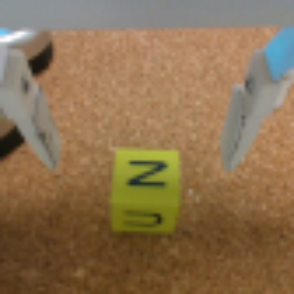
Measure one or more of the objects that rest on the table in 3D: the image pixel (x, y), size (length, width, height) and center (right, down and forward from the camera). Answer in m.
1. yellow letter cube: [145, 197]; [0.034, 0.033, 0.034]; [-0.001, 0.026, 0.204] m

